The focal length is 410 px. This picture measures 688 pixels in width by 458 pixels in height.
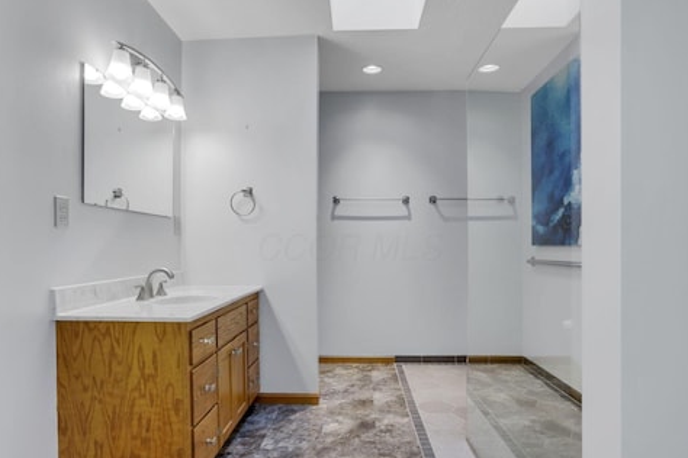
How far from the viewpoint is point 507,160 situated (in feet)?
7.56

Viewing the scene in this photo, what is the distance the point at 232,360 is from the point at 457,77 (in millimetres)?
2787

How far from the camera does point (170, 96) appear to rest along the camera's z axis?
8.07 ft

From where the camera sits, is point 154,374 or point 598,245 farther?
point 154,374

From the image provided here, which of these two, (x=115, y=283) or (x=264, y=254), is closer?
(x=115, y=283)

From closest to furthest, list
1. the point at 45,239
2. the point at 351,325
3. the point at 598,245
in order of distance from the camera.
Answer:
the point at 598,245 → the point at 45,239 → the point at 351,325

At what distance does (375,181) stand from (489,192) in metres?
1.40

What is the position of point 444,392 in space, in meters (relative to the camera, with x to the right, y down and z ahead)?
(0.72, 1.17, 2.89)

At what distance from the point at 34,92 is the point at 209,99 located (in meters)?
1.33

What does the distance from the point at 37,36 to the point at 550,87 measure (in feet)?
6.73

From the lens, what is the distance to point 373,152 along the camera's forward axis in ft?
12.0

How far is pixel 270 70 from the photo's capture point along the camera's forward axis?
2794 millimetres

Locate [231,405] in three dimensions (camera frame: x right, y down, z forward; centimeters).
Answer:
(-58, 91, 210)

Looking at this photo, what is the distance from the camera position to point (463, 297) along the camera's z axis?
3.61 meters

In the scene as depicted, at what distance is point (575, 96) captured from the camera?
1434mm

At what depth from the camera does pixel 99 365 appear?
5.26 ft

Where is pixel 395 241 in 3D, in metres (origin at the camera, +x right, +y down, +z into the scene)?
(0.46, 0.11, 3.65)

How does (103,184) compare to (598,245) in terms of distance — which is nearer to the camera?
(598,245)

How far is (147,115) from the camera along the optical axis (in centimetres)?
228

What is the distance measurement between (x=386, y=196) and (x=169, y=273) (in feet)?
6.93

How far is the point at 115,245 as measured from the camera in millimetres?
2008

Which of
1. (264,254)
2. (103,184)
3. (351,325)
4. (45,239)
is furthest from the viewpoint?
(351,325)

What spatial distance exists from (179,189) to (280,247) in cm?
76
